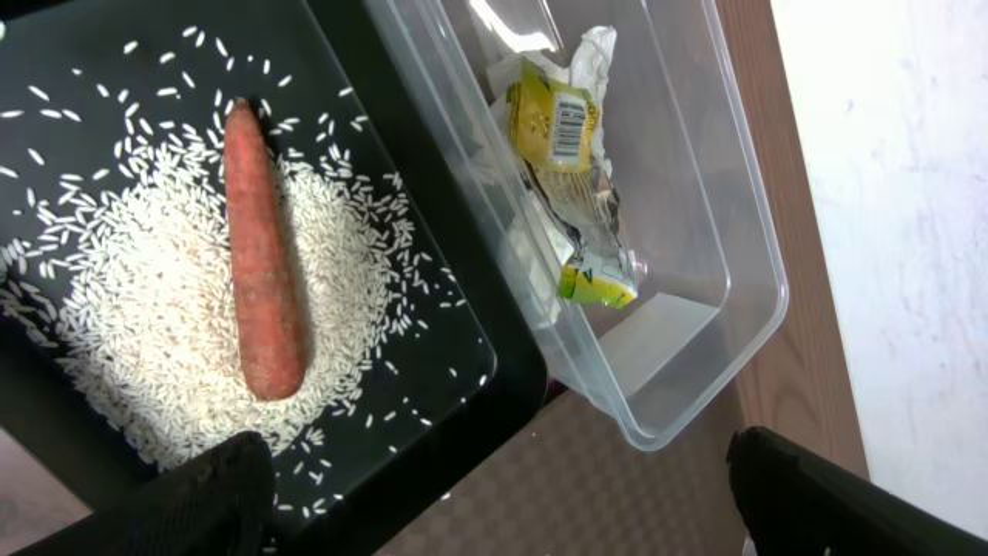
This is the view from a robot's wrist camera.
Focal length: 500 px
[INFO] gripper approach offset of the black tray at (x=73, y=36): 14.0 cm
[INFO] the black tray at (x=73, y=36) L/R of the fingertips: Left
